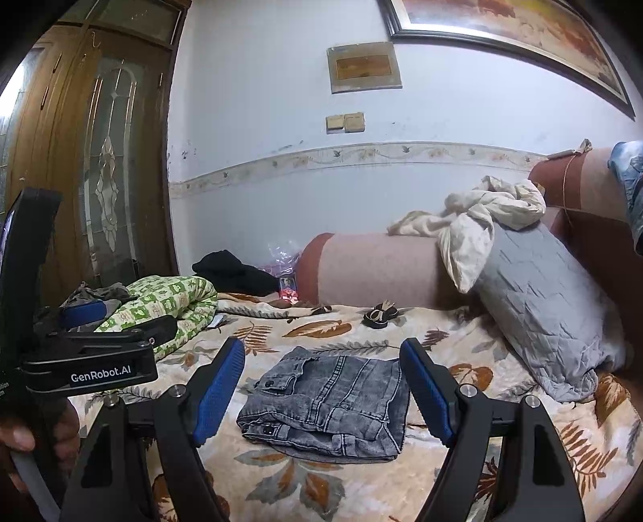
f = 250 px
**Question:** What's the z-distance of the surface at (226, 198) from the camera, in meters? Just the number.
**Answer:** 1.172

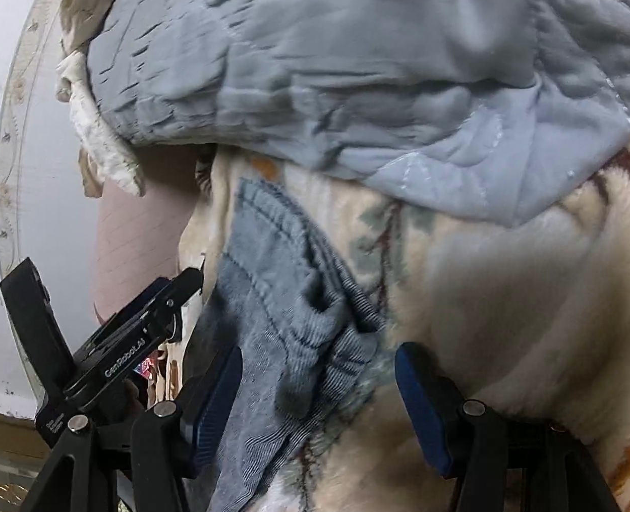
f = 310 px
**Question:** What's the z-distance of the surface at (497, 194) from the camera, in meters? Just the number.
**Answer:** 0.087

